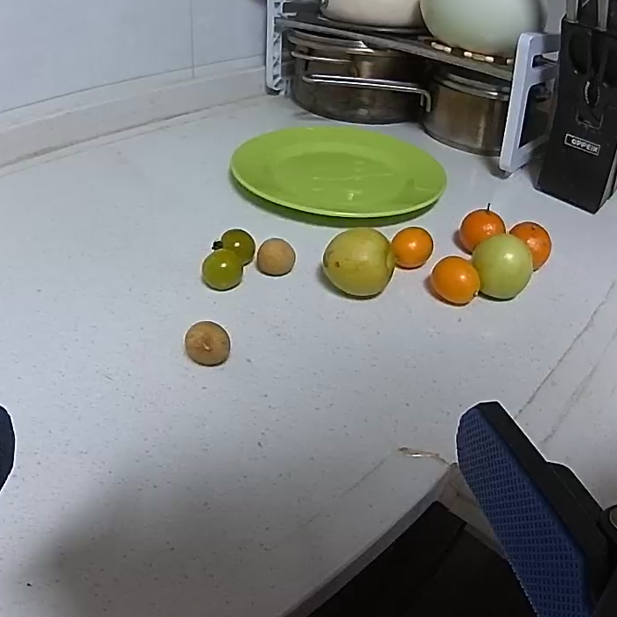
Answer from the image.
- how wide would u say the large yellow-green fruit at pixel (361, 260) is
- 51 mm
- For my depth test, please say which of the large yellow-green fruit at pixel (361, 260) and the green plate is the farther object.
- the green plate
- i need the depth for the black knife block
- 432 mm
- Between the black knife block at pixel (599, 82) and the large yellow-green fruit at pixel (361, 260), how far is it?
- 338 mm
